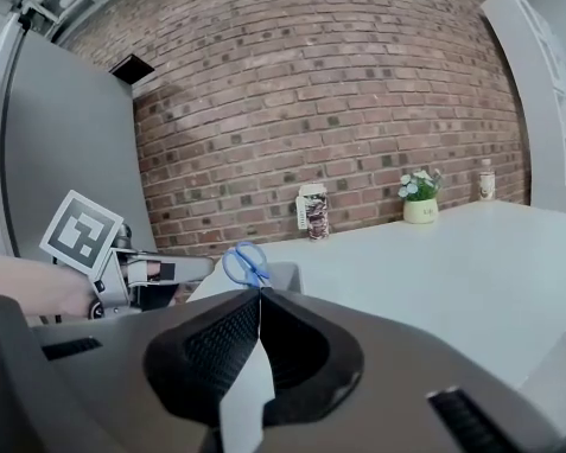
Input: Is the camera closer to the surface at x=119, y=164 than to the surface at x=179, y=282?
Output: no
Input: Who's closer to the camera, the surface at x=334, y=312 or the surface at x=216, y=136?
Output: the surface at x=334, y=312
Input: So how far away from us is the surface at x=254, y=110 in this picture (mm)?
Output: approx. 554 mm
Input: So how far away from us is the surface at x=135, y=104 in this picture (mm)?
Output: approx. 523 mm
